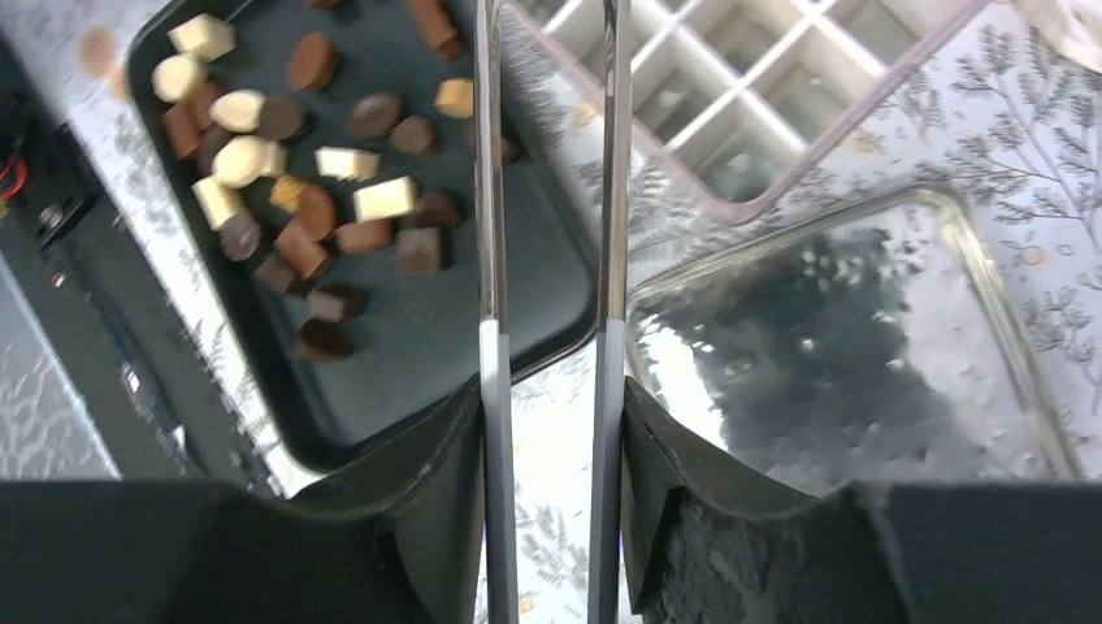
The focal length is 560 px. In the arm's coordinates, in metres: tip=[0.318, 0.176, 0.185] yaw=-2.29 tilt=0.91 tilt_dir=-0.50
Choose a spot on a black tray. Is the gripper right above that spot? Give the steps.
Black tray: pixel (346, 402)
Going straight down, the gripper lands at: (641, 350)
Offset right in the picture ≈ -0.198 m
Offset up in the picture ≈ -0.038 m
Picture right, in the arm's axes = (cos(yaw), sin(yaw)) = (cos(-2.29), sin(-2.29)) = (-0.659, -0.752)
Picture up, in the arm's axes = (-sin(yaw), cos(yaw)) = (0.752, -0.659)
Move = offset right · picture right + offset up · picture up = -0.198 · (-0.659, -0.752) + (-0.038) · (0.752, -0.659) = (0.102, 0.174) m
New position = tip + move = (0.318, 0.176) + (0.102, 0.174) = (0.420, 0.350) m
Length of the move = √(0.102² + 0.174²) = 0.202 m
Lined up (within 0.02 m)? 0.202 ≥ 0.02, so no
